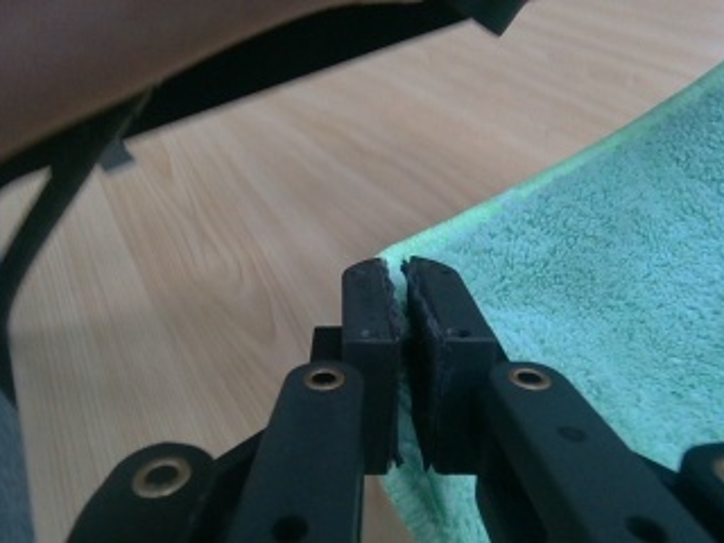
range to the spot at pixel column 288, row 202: 27.6 cm
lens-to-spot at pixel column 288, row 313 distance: 21.7 cm
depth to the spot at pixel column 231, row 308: 22.2 cm
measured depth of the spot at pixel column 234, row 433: 17.8 cm
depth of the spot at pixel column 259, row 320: 21.6 cm
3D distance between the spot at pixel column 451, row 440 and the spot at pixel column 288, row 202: 21.6 cm
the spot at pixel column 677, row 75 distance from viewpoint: 34.1 cm
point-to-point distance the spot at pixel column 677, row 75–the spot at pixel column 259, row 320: 33.2 cm
